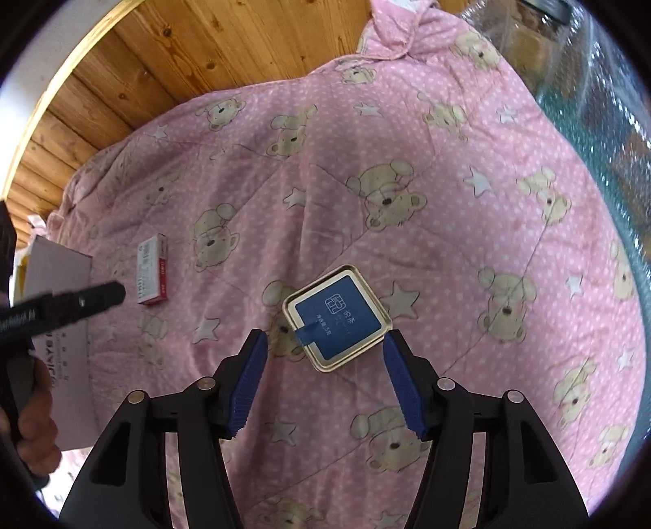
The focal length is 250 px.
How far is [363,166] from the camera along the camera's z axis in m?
0.198

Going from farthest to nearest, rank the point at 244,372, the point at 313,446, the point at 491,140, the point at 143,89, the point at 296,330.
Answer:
the point at 143,89
the point at 491,140
the point at 313,446
the point at 296,330
the point at 244,372

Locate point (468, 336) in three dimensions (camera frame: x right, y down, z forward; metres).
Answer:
(0.103, 0.047, 0.150)

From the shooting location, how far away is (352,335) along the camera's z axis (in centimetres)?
12.7

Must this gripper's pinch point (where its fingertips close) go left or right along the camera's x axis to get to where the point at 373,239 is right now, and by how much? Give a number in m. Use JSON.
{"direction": "right", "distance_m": 0.037}

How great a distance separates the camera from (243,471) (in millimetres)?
143

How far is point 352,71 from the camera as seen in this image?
233 mm

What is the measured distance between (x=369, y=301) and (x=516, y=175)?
7.33 inches

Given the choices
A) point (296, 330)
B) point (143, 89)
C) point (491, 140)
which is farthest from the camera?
point (143, 89)

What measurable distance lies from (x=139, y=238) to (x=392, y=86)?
0.344 m

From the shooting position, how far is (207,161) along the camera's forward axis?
0.242m

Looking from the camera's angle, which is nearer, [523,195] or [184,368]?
[523,195]

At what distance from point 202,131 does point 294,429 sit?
1.083ft

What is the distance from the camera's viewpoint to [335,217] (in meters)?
0.193

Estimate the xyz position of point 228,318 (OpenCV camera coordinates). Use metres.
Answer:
(-0.077, 0.040, 0.194)

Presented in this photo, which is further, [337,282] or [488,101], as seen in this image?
[488,101]

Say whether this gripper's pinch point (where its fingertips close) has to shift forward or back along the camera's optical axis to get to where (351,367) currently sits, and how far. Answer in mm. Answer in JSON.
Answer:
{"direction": "forward", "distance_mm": 38}

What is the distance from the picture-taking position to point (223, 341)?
0.624ft

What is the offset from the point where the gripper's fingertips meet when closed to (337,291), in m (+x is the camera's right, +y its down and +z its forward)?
(0.007, -0.025, 0.006)

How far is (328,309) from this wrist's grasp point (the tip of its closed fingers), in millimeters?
16

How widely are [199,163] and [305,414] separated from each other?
0.898 ft

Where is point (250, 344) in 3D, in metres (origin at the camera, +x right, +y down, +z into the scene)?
(-0.031, 0.032, 0.102)

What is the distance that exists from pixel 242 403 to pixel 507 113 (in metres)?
0.310

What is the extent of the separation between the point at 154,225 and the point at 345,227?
0.225 meters

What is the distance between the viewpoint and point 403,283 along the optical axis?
0.172m

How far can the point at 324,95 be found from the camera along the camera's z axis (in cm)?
22.5
